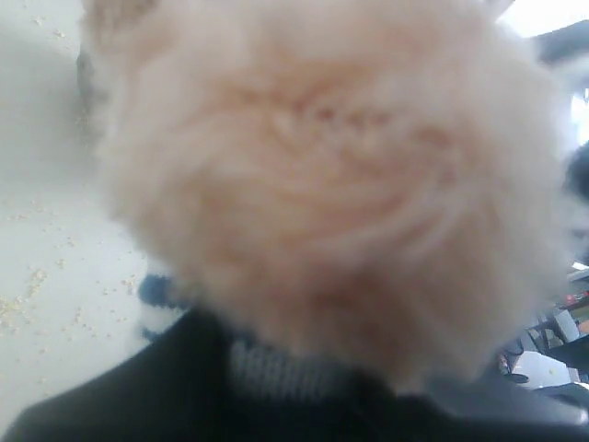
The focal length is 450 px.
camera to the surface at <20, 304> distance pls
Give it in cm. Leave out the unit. 23.8
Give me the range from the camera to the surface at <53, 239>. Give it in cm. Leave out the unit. 27.0
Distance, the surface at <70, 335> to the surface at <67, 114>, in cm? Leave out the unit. 15.8
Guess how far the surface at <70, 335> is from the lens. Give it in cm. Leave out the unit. 25.2
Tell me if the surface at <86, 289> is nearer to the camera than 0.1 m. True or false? False
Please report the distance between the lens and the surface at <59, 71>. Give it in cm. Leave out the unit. 33.8
